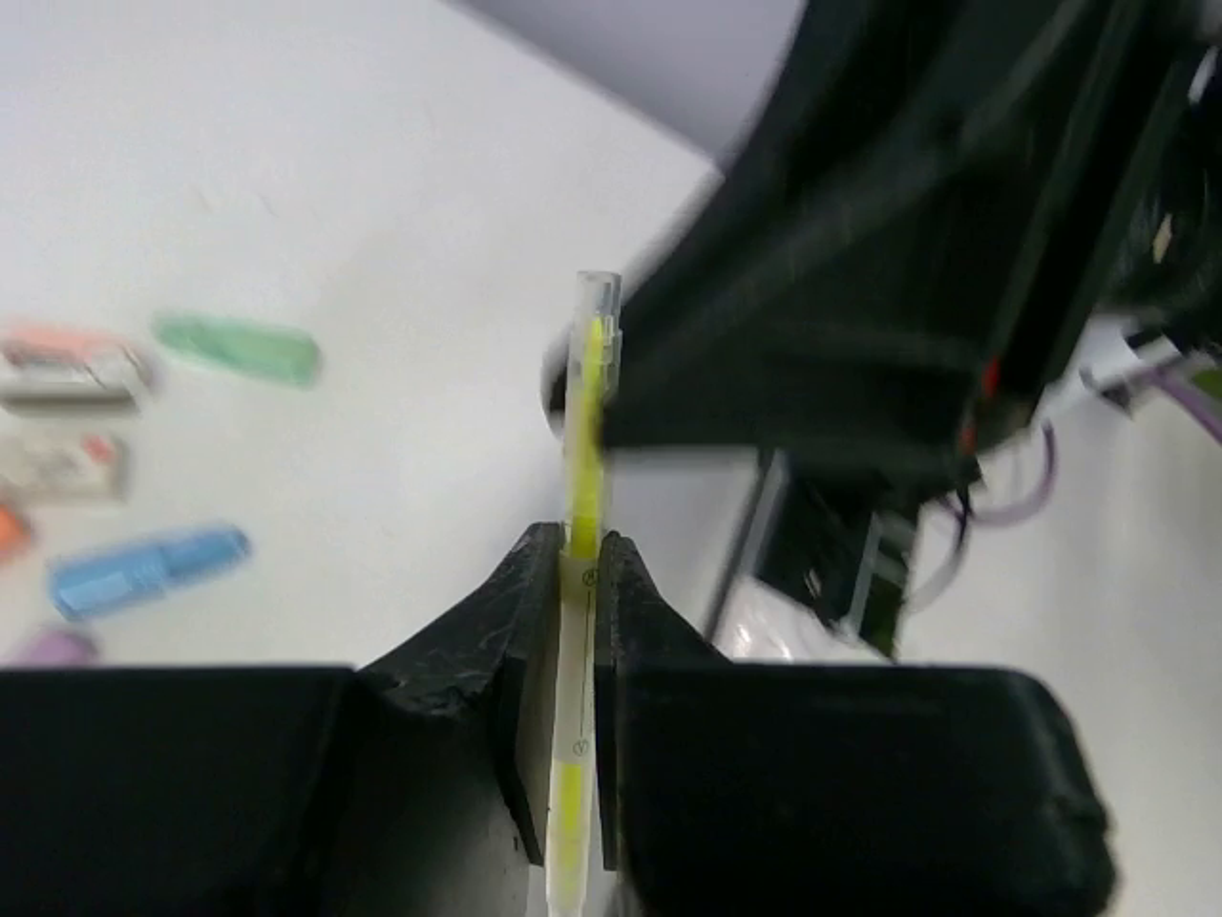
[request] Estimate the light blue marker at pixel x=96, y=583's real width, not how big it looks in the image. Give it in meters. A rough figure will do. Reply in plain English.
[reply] Measured across, the light blue marker at pixel x=96, y=583 comes to 0.03 meters.
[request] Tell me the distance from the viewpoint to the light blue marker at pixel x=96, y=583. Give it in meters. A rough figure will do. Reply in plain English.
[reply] The range from the camera to the light blue marker at pixel x=96, y=583 is 0.35 meters.
